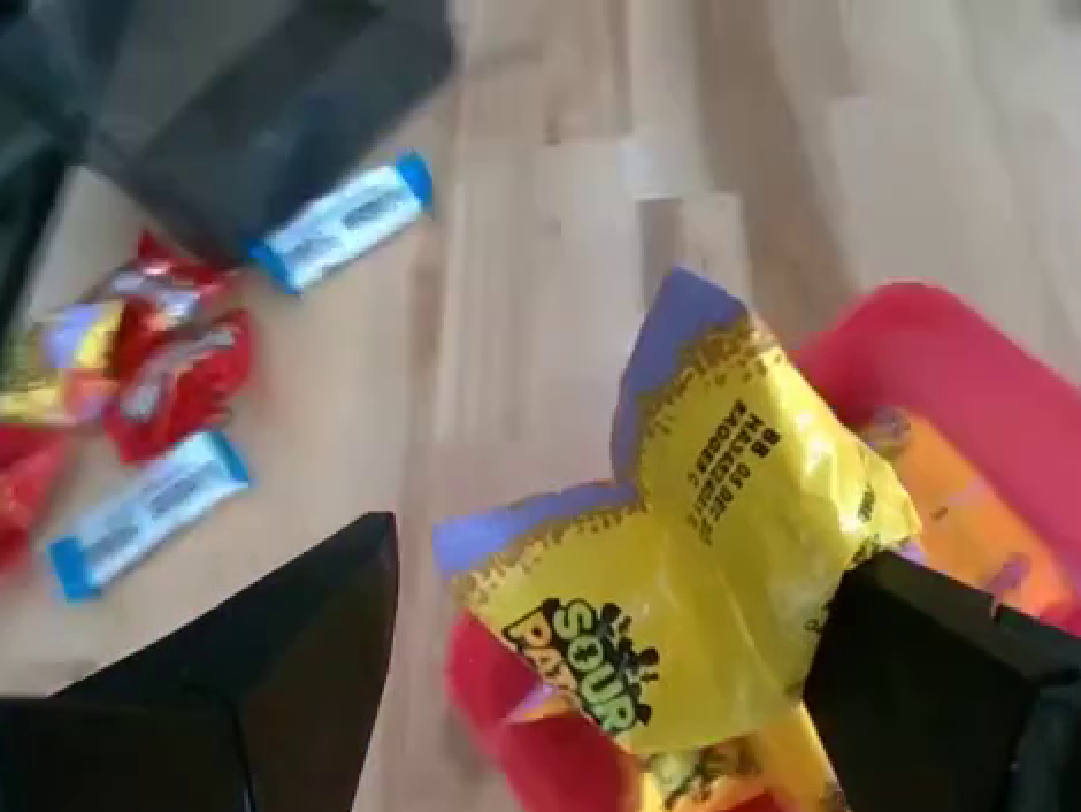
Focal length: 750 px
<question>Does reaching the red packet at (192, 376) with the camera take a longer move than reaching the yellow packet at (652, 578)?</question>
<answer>yes</answer>
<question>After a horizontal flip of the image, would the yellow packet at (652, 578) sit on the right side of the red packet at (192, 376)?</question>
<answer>no</answer>
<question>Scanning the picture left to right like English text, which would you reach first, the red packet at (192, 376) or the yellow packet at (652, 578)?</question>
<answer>the red packet</answer>
